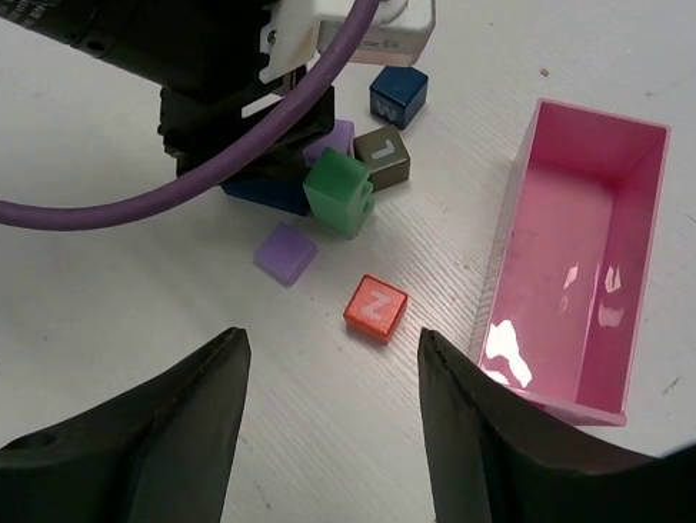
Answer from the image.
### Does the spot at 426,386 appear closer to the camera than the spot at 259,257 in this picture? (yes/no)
Yes.

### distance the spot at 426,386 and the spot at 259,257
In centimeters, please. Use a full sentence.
As the crow flies, the spot at 426,386 to the spot at 259,257 is 24.4cm.

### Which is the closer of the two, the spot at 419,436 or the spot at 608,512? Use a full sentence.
Comparing the spot at 419,436 with the spot at 608,512, the nearer to the camera is the spot at 608,512.

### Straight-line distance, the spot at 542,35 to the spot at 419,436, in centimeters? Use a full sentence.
The estimated distance from the spot at 419,436 to the spot at 542,35 is 30.1cm.

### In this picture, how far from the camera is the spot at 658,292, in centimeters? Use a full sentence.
The spot at 658,292 has a depth from the camera of 35.1cm.

